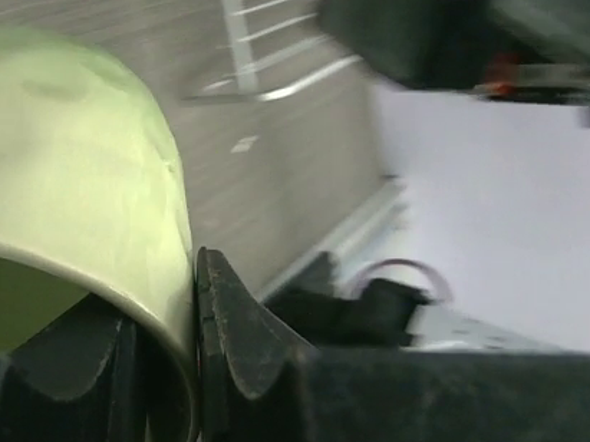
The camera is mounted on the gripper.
Does the spot at x=7, y=177 sit beyond the 160mm mark from the camera? Write 1 for yes and 0 for no.
Answer: 0
Guess how far the spot at x=65, y=52 is from the lens. (in millimetres)
Answer: 127
distance from camera to the spot at x=470, y=273? (in millimetres)
Answer: 929
Need depth of the spot at x=69, y=379 from the camera. (in millimetres)
Answer: 68
Estimate, in the real 3D scene, the distance from the spot at x=396, y=95 to the spot at x=48, y=101. (in millimetres)
Answer: 792
Does the gap between the lens and the spot at x=396, y=95 exceed 1000mm? Write 1 for yes and 0 for no.
Answer: 0
